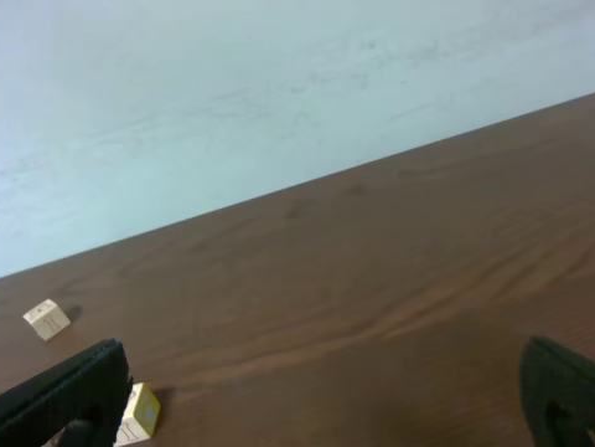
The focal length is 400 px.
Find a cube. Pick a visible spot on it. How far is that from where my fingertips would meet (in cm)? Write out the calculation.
Where the fingertips would meet: pixel (316, 369), depth ≈ 9.5 cm
Cube: pixel (46, 318), depth ≈ 44.1 cm
Ahead = object depth − fingertip depth = 44.1 − 9.5 = 34.6 cm
Right of the fingertips ≈ -30.0 cm
Down from the fingertips ≈ 7.2 cm
Total distance = √(ahead² + right² + down²) = √(34.6² + (-30.0)² + 7.2²) = 46.4 cm
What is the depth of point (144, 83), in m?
0.57
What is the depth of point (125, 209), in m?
0.64
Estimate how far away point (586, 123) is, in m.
0.55
